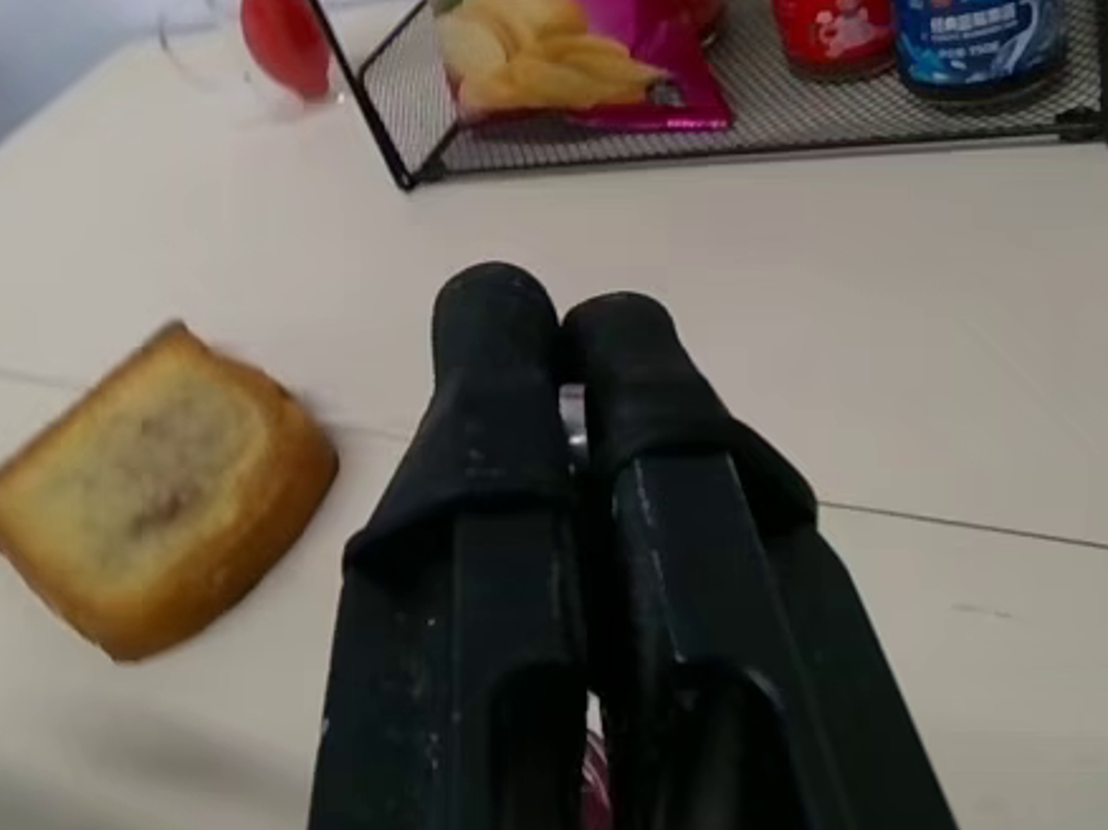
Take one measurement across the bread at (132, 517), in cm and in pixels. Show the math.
Actual size: about 10.3 cm
Edge pixels: (48, 602), (270, 381)
Size in pixels = sqrt((270 - 48)^2 + (602 - 381)^2) = 313 px
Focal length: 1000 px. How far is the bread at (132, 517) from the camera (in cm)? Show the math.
Depth = focal length * actual size / size in pixels = 1000 * 10.3 / 313 = 32.9 cm
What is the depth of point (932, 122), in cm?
36.8
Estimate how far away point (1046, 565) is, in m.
0.231
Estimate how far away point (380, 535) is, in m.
0.066
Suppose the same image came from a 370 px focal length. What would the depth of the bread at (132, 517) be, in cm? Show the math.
Depth = focal length * actual size / size in pixels = 370 * 10.3 / 313 = 12.2 cm
